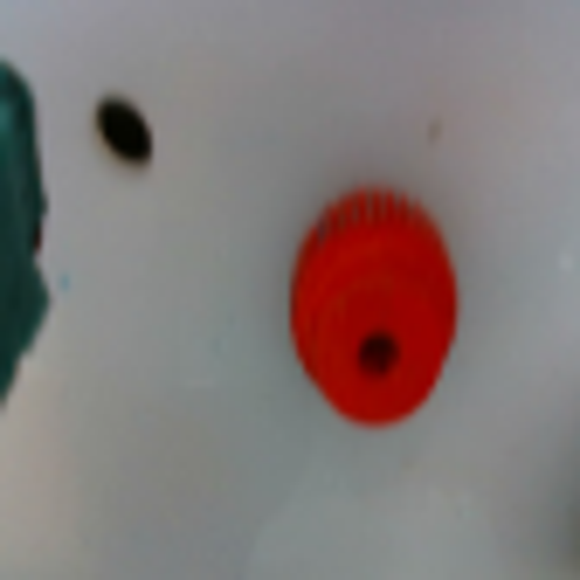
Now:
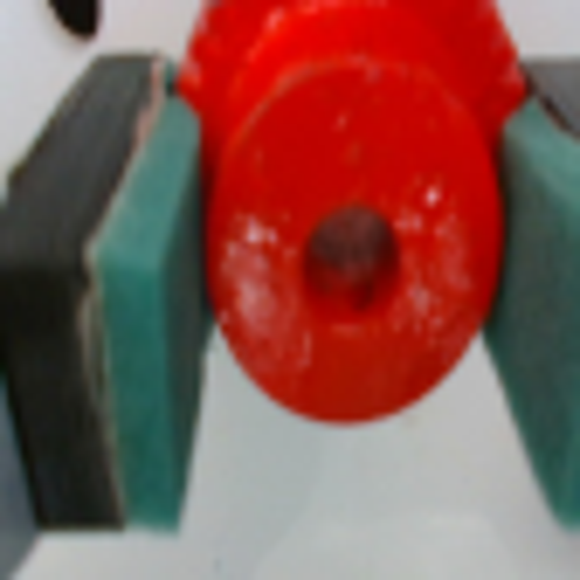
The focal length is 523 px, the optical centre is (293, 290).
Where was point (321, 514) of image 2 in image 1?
[234, 526]
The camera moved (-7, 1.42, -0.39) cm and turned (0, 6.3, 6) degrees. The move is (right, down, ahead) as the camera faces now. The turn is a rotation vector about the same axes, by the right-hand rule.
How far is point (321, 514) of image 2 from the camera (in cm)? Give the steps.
Same point in image 1: (234, 526)
Lens distortion: too large to triangulate
Estimated depth: about 30.0 cm
